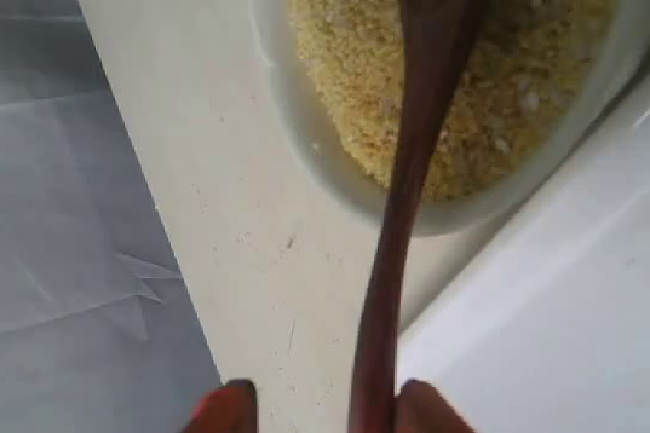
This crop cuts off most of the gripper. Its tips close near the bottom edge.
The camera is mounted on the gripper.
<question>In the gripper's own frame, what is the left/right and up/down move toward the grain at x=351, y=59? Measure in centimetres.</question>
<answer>0.6 centimetres right, 6.7 centimetres up</answer>
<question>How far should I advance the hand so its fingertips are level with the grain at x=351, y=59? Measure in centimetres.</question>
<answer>7.2 centimetres</answer>
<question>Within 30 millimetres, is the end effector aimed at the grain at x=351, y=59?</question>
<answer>No</answer>
